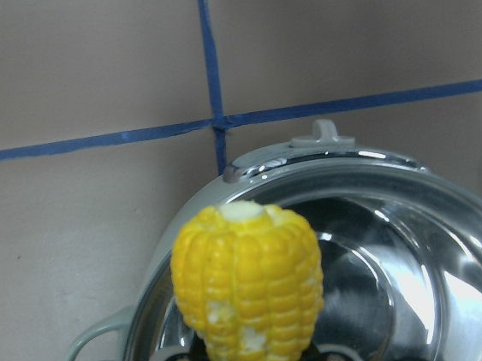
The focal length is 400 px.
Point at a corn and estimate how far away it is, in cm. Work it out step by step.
Pixel: (245, 262)
Edge pixels: (175, 295), (321, 295)
Size in the image = 321 - 175 = 146 px
Real size: about 4.5 cm
Depth = focal length * real size / size in the image = 400 * 4.5 / 146 = 12.3 cm
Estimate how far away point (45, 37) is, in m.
0.31
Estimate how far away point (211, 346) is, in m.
0.11
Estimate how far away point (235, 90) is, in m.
0.32
